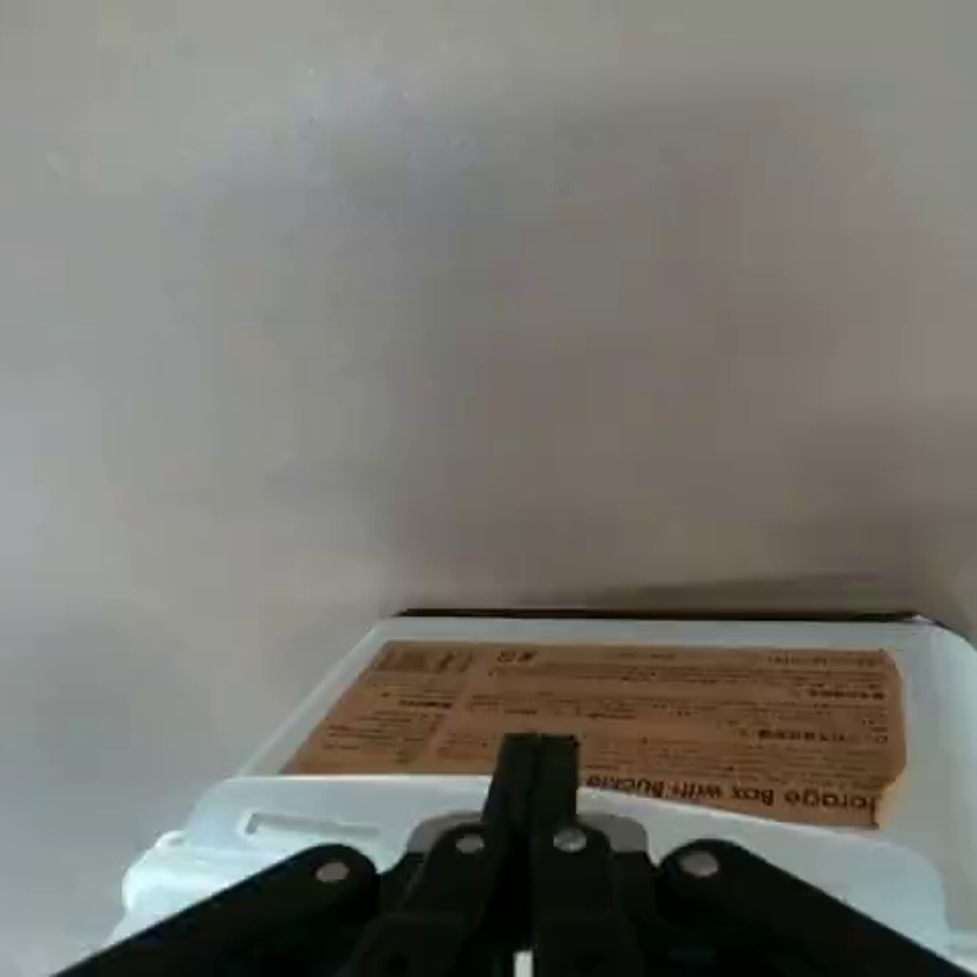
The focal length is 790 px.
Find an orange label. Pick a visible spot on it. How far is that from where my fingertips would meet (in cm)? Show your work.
Where the fingertips would meet: pixel (545, 768), depth ≈ 15.6 cm
Orange label: pixel (786, 733), depth ≈ 19.1 cm
Ahead = object depth - fingertip depth = 19.1 - 15.6 = 3.5 cm
Right of the fingertips ≈ 5.7 cm
Down from the fingertips ≈ 0.4 cm
Distance = √(ahead² + right² + down²) = √(3.5² + 5.7² + 0.4²) = 6.7 cm
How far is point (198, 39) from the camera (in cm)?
20.3
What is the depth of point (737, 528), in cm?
22.9
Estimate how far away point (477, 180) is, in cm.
20.1
